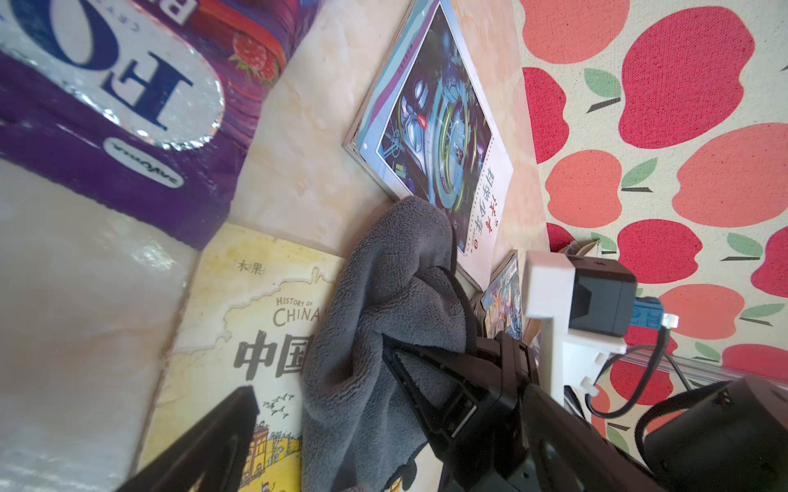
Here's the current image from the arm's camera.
- Would it be a mistake to describe the purple snack packet at 135,84 as being to the left of the book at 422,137 in this photo?
- No
- Does `assert z(the purple snack packet at 135,84) <= z(the book)` pass, with z the distance along the camera's optical axis?
- Yes
- If the purple snack packet at 135,84 and the book were lined up directly in front of the lens without changing how far each is from it, which would stay fully visible, the book or the purple snack packet at 135,84?
- The purple snack packet
- If a pan meant to centre the purple snack packet at 135,84 went the right way but far too far, which edge of the view would the purple snack packet at 135,84 drift toward, right or left?
- Right
